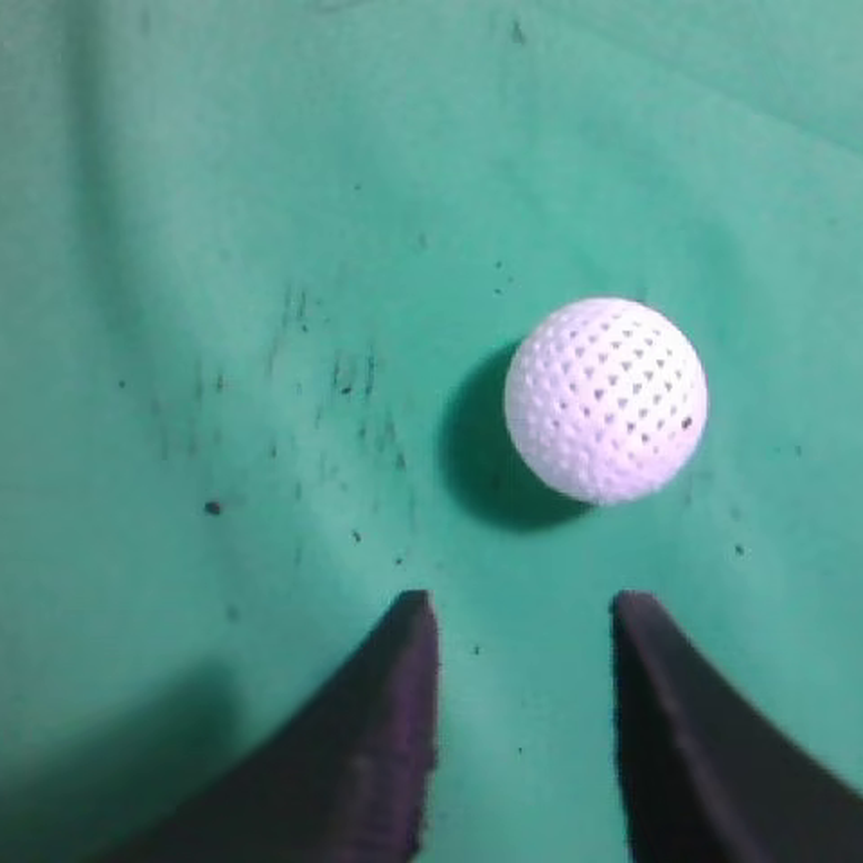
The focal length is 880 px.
Distance from the jaw tips to the ball along the approach axis? (in mm) Just the number.
=> 47
How do I reposition the tool tip sideways and up or down so it's aimed at the ball? (in mm) Just the number. Use signs: + is left and down.
=> -17, -7
